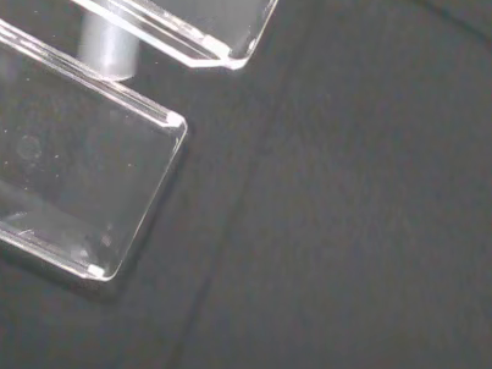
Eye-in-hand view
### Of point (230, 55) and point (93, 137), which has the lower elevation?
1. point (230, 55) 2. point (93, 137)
2

